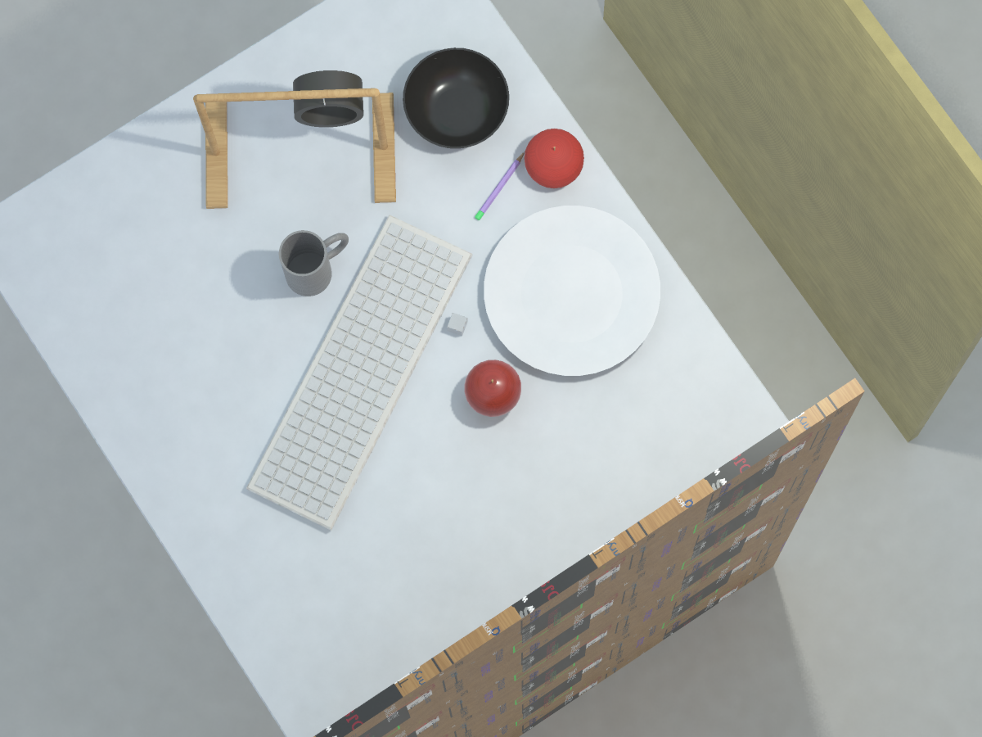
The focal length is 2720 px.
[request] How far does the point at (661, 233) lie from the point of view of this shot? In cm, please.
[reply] 468 cm
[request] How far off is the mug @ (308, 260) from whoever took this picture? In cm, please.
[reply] 379 cm
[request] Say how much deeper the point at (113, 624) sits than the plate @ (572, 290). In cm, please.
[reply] 75 cm
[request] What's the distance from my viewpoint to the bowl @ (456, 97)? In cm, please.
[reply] 385 cm
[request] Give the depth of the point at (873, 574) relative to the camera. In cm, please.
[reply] 453 cm
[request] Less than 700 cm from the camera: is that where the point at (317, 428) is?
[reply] yes
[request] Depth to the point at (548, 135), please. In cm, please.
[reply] 376 cm
